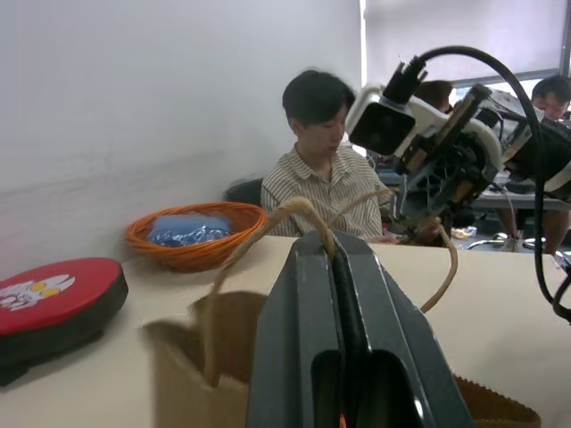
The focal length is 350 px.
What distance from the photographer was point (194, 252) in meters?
0.648

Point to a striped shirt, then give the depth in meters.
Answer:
(291, 191), 0.991 meters

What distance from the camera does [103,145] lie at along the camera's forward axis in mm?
740

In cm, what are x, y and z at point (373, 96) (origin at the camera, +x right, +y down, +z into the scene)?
(7.1, -9.2, 27.8)

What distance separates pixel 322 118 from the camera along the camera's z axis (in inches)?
35.98

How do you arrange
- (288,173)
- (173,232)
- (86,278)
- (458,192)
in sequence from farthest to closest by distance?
(288,173)
(173,232)
(86,278)
(458,192)

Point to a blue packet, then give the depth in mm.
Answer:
[186, 230], 716 mm

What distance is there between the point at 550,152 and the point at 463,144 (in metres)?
0.107

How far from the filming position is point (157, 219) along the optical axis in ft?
2.549

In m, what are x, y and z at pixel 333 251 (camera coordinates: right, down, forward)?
(0.011, 0.009, 0.081)

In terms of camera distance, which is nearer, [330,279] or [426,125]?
[330,279]

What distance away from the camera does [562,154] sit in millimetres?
300

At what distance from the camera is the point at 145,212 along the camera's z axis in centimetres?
83.3

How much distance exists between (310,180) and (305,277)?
0.946 metres

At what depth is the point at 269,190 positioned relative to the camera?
0.995 m

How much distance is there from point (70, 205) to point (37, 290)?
228mm

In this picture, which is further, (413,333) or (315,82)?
(315,82)

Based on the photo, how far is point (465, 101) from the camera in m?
0.246
